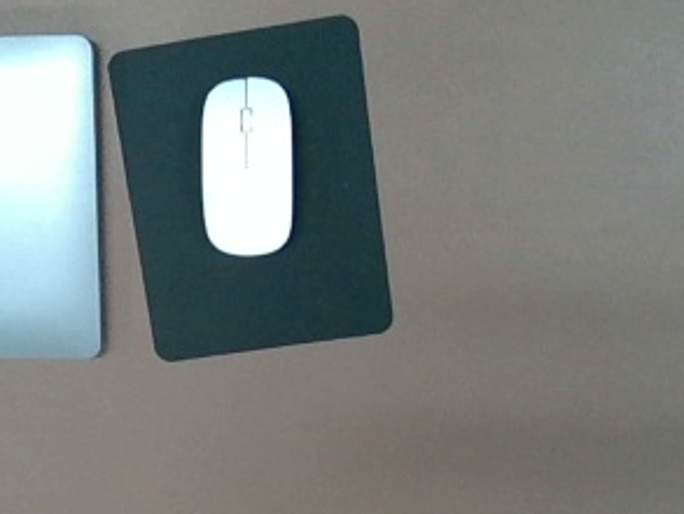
depth of the surface at (85, 463):
61.8 cm
the surface at (309, 78) camera range:
60.3 cm
Distance (the surface at (309, 78), the surface at (325, 36)):
2.8 cm
the surface at (159, 379) observed depth:
61.6 cm
depth to the surface at (472, 300):
62.4 cm
lens-to-surface at (325, 36) distance:
60.2 cm
